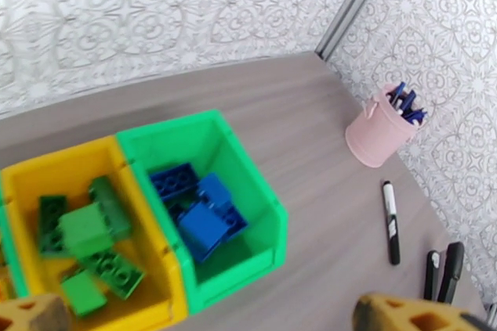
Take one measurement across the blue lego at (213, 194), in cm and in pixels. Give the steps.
Real span ≈ 2.5 cm
Edge pixels: (205, 202), (224, 186)
Span in the image = √((224 − 205)² + (202 − 186)²) = 25 px
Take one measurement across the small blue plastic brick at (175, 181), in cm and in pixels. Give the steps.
Real span ≈ 3.1 cm
Edge pixels: (170, 168), (180, 194)
Span in the image = √((180 − 170)² + (194 − 168)²) = 28 px
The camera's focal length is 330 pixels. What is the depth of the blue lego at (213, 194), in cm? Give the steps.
Depth = focal length × real span ÷ span in the image = 330 × 2.5 ÷ 25 = 33.0 cm
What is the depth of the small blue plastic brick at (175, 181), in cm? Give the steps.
Depth = focal length × real span ÷ span in the image = 330 × 3.1 ÷ 28 = 36.5 cm
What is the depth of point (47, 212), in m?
0.30
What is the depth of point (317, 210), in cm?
42.4
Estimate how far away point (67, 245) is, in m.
0.26
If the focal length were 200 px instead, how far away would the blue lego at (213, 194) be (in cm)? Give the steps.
Depth = focal length × real span ÷ span in the image = 200 × 2.5 ÷ 25 = 20.0 cm
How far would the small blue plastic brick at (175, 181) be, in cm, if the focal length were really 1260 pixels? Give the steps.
Depth = focal length × real span ÷ span in the image = 1260 × 3.1 ÷ 28 = 139.5 cm
